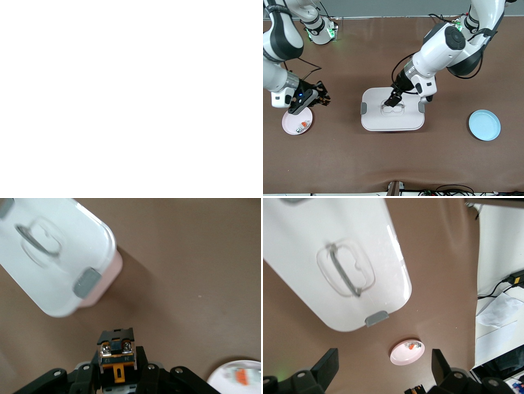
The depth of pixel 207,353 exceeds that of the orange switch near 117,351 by 11.0 inches.
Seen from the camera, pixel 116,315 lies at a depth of 18.3 inches.
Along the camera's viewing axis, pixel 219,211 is 16.3 inches out.
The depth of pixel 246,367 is 13.9 inches.
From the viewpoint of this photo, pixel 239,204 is 15.8 inches away.
